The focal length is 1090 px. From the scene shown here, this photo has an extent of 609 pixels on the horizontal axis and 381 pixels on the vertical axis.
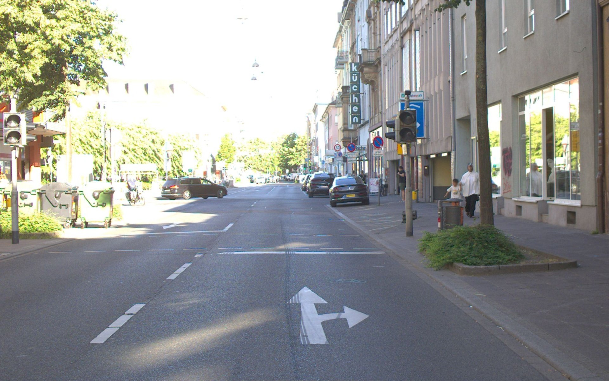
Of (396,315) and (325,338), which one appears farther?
(396,315)

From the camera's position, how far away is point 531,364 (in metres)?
8.75

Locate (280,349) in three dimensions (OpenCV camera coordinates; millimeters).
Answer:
(-188, 1402, 9451)

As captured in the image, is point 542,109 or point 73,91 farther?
point 73,91

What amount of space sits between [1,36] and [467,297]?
19.7m

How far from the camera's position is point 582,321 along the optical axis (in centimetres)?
1073

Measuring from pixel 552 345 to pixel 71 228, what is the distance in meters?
21.4

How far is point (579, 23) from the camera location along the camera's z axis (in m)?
23.3

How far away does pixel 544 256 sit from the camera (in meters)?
17.4

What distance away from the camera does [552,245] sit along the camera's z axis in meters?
20.1

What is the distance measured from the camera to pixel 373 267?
1768cm

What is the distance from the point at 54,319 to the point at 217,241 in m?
13.4

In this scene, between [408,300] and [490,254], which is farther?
[490,254]

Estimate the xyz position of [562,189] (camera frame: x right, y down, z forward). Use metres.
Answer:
(6.48, 0.06, 27.02)

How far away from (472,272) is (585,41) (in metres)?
9.40

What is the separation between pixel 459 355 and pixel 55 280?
8.40 metres

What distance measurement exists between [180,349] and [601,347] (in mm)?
3588

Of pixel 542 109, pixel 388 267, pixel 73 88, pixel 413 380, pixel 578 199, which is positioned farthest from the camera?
pixel 73 88

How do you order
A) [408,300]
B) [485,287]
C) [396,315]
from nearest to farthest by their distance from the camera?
[396,315]
[408,300]
[485,287]

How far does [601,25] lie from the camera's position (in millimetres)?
21619

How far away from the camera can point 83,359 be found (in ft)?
29.1

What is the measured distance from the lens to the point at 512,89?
1198 inches

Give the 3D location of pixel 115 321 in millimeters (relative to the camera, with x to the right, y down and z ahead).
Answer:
(-1917, 1376, 11166)
